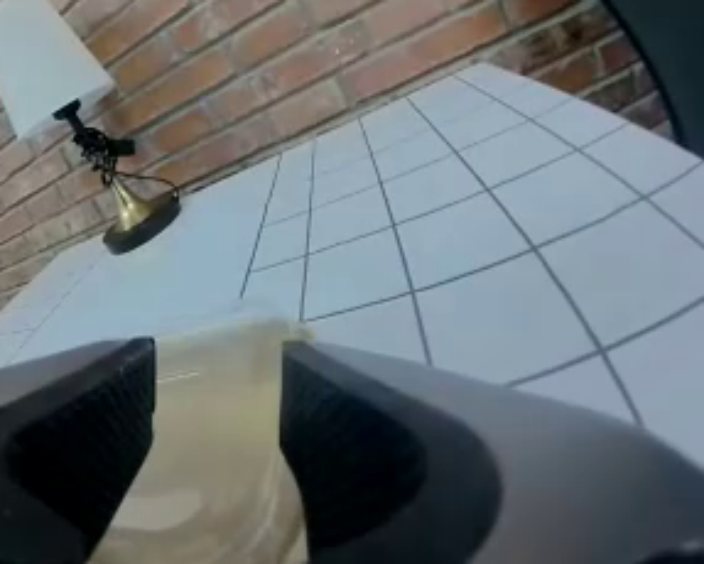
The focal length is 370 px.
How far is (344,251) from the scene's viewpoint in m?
0.273

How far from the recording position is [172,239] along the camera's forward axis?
1.379ft

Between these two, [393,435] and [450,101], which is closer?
[393,435]

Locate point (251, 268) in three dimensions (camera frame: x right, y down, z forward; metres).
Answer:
(-0.080, -0.009, 0.303)

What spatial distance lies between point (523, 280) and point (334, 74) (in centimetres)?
39.9

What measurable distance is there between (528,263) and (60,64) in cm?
50.2

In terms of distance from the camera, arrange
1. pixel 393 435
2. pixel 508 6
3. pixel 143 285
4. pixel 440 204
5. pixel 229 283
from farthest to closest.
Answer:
pixel 508 6 > pixel 143 285 > pixel 229 283 > pixel 440 204 > pixel 393 435

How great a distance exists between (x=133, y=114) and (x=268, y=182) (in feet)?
0.883

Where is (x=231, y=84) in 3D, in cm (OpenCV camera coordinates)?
(-15.7, -27.7, 45.7)

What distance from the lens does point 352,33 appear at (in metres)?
0.432

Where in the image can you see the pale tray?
(180, 516)

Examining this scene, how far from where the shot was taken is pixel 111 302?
34.9 centimetres

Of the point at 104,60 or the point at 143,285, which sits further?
the point at 104,60

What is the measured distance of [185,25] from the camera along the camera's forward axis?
393 millimetres

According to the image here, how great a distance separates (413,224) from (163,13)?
1.477ft

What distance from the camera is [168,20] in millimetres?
385

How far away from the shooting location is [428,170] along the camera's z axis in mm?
310

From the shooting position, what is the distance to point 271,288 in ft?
0.895
